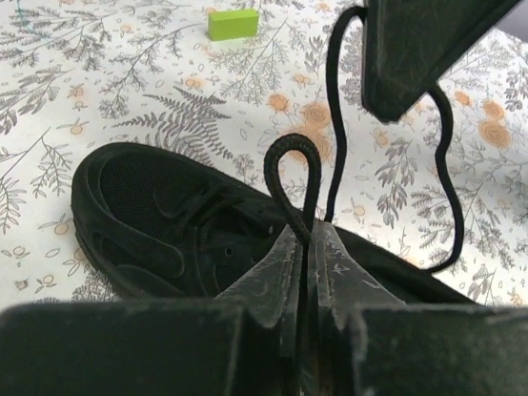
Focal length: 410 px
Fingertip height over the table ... 5.9 inches
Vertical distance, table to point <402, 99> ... 7.9 inches
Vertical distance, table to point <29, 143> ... 0.0 inches
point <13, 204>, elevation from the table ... 0.0 inches
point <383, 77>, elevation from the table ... 8.0 inches
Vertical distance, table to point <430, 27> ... 8.6 inches
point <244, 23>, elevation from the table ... 0.6 inches
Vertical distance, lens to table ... 10.9 inches
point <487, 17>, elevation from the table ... 8.9 inches
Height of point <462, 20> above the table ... 8.7 inches
